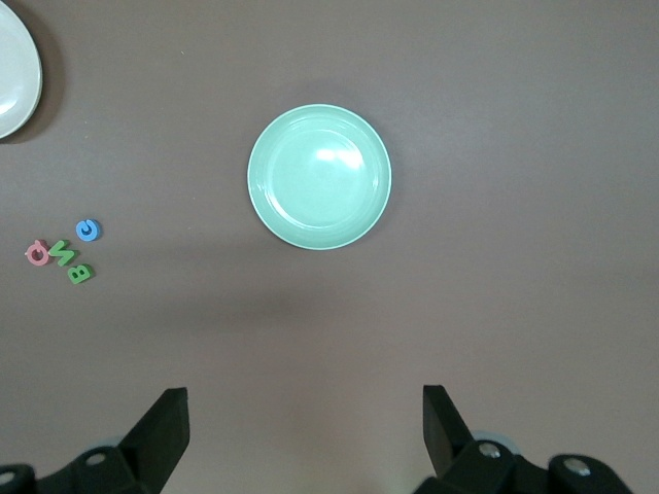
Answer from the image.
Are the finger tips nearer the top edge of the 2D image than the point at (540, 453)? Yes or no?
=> Yes
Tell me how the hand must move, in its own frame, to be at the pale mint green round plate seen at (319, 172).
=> 0.1 inches to the left, 4.7 inches up, 16.4 inches forward
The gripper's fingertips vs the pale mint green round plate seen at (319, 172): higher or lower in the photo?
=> Lower
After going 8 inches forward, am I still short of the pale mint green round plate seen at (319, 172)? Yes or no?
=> Yes
